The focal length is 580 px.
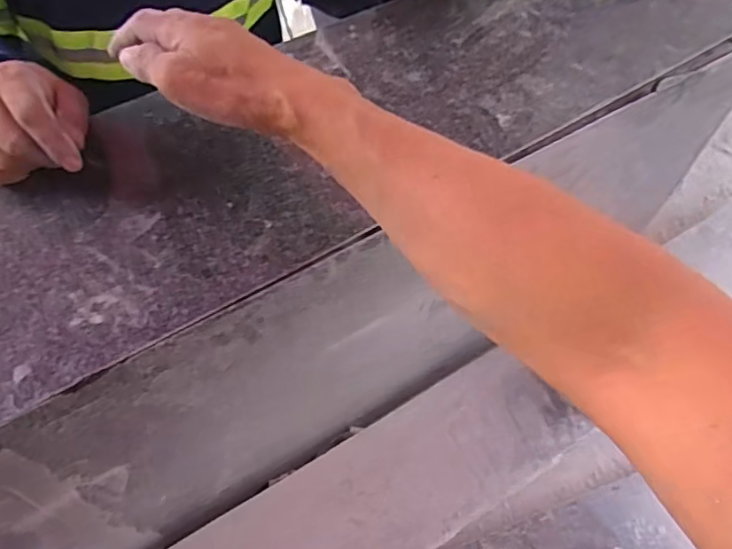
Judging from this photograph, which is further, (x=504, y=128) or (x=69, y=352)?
(x=504, y=128)

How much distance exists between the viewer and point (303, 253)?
0.399 metres

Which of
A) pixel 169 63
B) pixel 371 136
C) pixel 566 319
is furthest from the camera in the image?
pixel 169 63

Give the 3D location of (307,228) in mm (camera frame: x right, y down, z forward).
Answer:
(-42, -32, 412)

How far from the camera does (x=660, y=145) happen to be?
2.054 ft

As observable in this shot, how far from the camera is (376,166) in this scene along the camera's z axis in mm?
325

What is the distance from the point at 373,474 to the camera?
0.642 m

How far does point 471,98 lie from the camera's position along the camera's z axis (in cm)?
50.2

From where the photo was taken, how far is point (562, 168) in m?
0.511

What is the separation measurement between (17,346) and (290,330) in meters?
0.182

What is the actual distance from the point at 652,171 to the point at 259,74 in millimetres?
509

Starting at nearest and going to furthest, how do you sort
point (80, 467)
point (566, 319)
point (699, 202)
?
point (566, 319) → point (80, 467) → point (699, 202)

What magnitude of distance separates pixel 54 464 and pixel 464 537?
1.551ft

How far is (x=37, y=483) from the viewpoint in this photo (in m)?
0.392

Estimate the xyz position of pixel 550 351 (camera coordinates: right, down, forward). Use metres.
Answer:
(0.086, 0.036, 0.274)

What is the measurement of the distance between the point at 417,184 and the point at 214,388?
0.771 feet

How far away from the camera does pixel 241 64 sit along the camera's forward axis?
0.359 meters

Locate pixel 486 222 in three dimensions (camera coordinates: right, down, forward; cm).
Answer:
(5.8, -2.5, 28.6)

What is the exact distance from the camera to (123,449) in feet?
1.393

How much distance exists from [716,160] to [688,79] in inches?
26.02

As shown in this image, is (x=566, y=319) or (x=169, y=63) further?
(x=169, y=63)

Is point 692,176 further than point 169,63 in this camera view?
Yes

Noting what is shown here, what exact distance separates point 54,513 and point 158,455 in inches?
3.40
